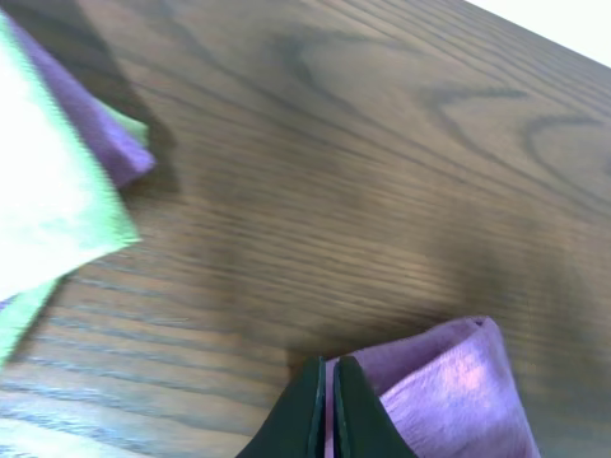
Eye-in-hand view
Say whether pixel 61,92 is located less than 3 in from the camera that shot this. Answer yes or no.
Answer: No
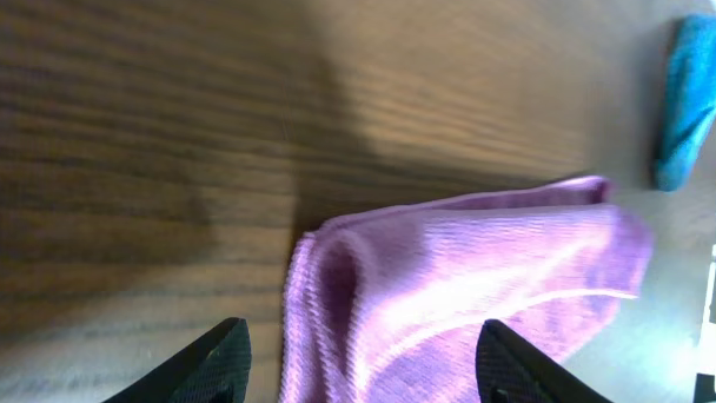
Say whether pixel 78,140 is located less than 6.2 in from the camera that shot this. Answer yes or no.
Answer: Yes
